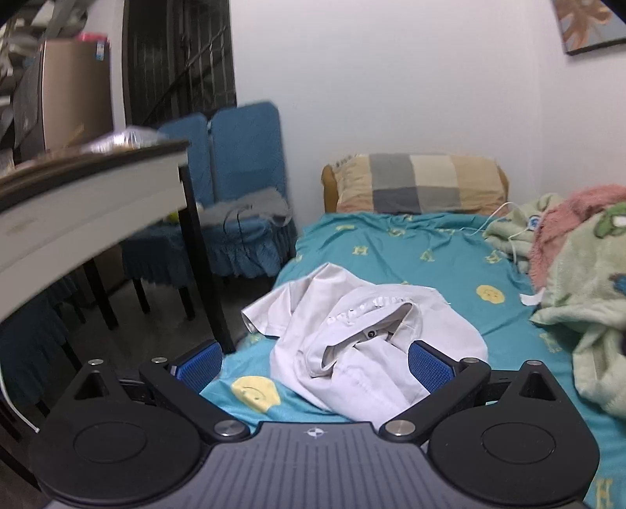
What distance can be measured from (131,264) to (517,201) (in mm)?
1907

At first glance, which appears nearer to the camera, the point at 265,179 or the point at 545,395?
the point at 545,395

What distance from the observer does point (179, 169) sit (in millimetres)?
720

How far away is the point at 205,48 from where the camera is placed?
1.177 metres

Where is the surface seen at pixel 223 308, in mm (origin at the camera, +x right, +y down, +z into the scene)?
(-438, 165, 1321)

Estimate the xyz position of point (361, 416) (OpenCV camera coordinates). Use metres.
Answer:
(0.049, 0.156, 0.288)

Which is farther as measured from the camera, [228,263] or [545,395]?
[228,263]

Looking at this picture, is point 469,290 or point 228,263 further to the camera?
point 228,263

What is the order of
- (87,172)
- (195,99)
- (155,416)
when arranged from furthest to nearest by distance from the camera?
(195,99), (87,172), (155,416)

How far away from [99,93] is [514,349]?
2.328 m

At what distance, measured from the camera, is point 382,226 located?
2.985 feet

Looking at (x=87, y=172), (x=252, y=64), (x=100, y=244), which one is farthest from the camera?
(x=252, y=64)

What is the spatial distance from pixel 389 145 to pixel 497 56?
0.767 metres

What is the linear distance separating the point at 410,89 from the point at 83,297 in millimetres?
2045

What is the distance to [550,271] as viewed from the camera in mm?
446

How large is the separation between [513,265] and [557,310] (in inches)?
11.68

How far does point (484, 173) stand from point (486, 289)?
0.701m

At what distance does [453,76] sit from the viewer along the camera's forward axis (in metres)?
1.001

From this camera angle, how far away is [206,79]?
50.78 inches

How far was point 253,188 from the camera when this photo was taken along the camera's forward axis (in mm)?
1385

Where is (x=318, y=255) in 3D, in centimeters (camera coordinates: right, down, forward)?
(0.6, -4.5, 75.6)

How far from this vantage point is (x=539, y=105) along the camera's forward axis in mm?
933

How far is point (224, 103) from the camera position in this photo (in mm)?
1334
